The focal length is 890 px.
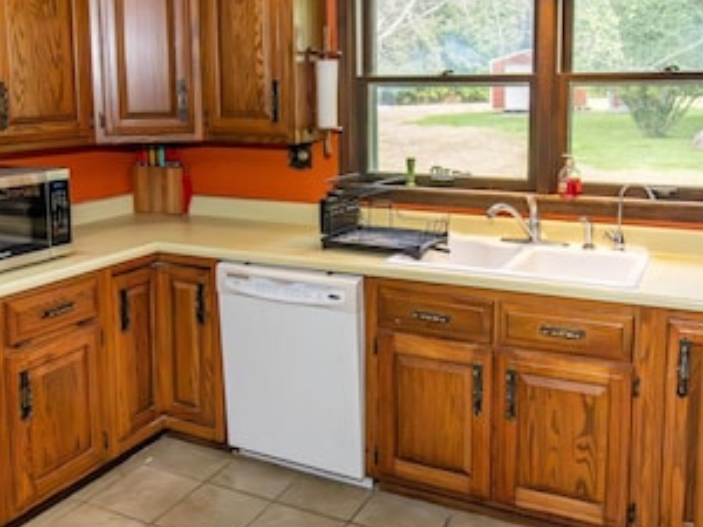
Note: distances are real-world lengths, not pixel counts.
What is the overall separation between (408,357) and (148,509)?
1.12 meters

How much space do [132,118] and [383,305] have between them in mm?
1408

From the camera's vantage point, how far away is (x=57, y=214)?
3.32 metres

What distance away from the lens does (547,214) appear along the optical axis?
3571 mm

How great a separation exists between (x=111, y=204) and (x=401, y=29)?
1594mm

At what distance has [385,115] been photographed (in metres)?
3.98

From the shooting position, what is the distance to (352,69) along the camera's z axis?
13.0ft

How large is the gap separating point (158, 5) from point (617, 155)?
1984 mm

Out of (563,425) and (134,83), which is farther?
(134,83)

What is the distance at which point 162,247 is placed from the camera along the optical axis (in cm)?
368

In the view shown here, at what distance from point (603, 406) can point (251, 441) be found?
1.45 meters

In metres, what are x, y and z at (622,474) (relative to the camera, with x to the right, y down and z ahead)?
(0.89, 0.69, 2.88)

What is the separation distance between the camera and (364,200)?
389cm

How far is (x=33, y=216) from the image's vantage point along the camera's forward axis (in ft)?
10.6

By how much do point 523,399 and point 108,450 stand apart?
1664 millimetres

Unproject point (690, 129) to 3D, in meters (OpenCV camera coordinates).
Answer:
(1.26, -0.50, 3.34)

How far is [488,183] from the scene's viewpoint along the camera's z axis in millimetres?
3747

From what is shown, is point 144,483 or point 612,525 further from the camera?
point 144,483

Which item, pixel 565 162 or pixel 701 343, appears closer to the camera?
pixel 701 343

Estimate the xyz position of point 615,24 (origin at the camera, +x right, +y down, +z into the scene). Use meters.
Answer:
(1.00, -0.90, 3.42)

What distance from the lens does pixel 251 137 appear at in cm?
382
